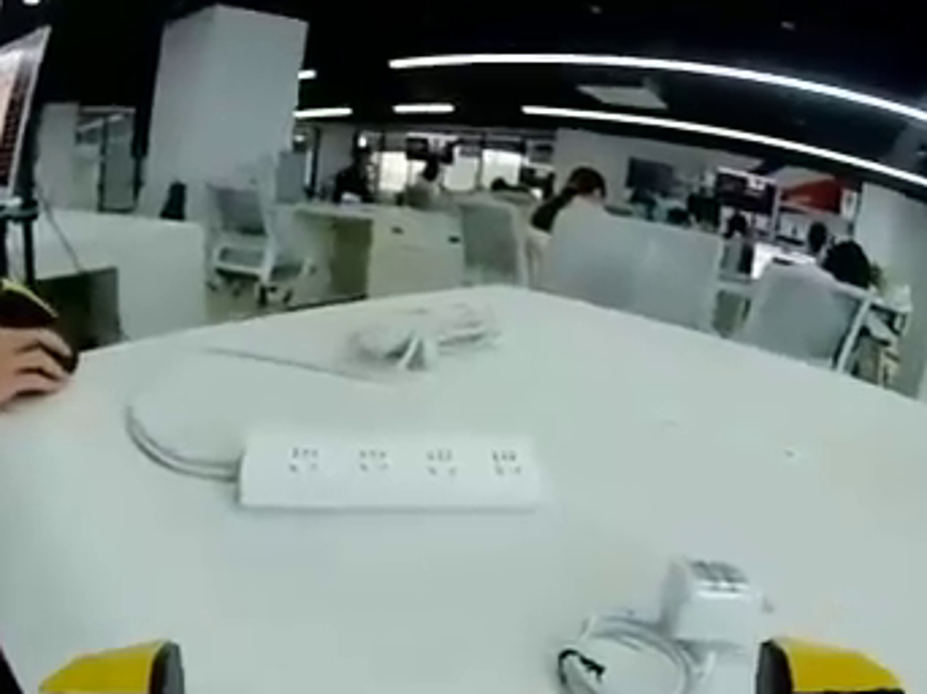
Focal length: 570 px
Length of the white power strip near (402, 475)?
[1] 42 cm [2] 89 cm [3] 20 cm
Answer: 3
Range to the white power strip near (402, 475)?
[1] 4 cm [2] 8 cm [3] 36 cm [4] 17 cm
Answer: 3
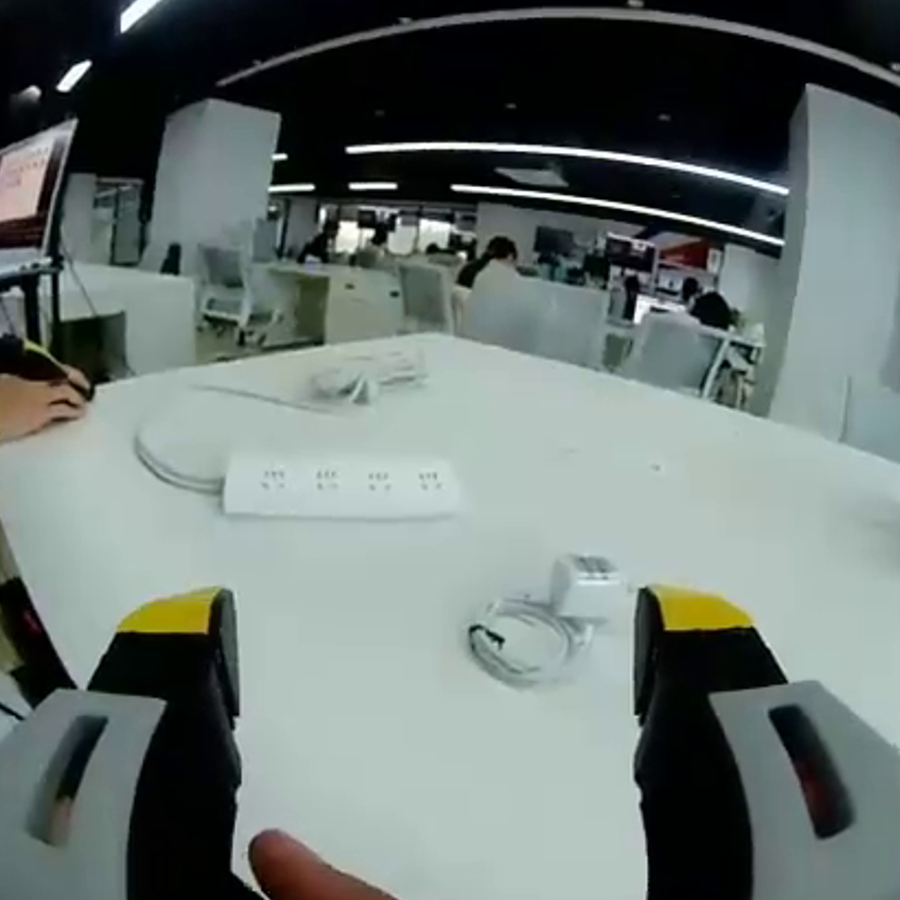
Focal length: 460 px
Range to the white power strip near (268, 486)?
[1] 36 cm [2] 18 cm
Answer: 1
